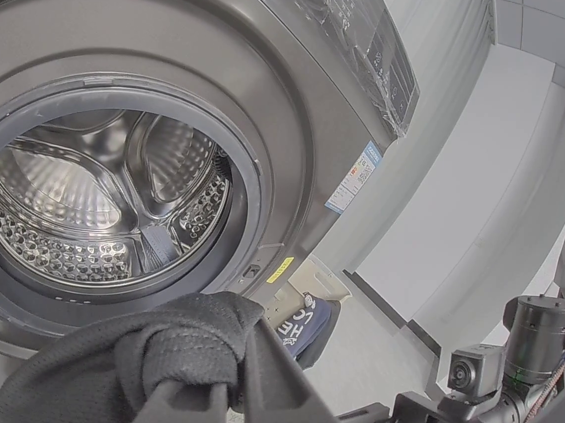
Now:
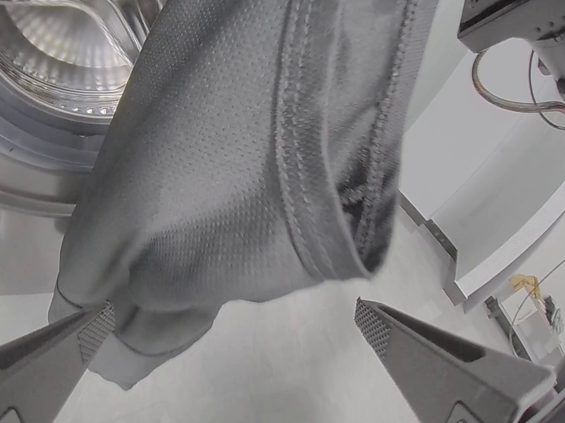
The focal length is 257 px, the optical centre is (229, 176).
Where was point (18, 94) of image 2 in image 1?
[23, 267]
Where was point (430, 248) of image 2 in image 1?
[413, 349]
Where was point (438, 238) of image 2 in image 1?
[420, 337]
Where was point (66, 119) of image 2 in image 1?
[61, 287]
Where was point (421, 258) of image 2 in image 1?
[401, 362]
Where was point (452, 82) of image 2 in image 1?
[426, 185]
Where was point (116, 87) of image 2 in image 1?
[103, 228]
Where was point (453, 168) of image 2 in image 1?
[431, 267]
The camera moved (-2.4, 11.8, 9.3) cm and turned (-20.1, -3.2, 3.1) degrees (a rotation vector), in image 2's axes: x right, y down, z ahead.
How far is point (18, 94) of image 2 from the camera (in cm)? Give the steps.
In image 1: (23, 267)
Lens distortion: too large to triangulate
Estimated depth ≈ 21.9 cm
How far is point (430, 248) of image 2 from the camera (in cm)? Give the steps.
In image 1: (413, 349)
Lens distortion: too large to triangulate
Estimated depth ≈ 168.2 cm
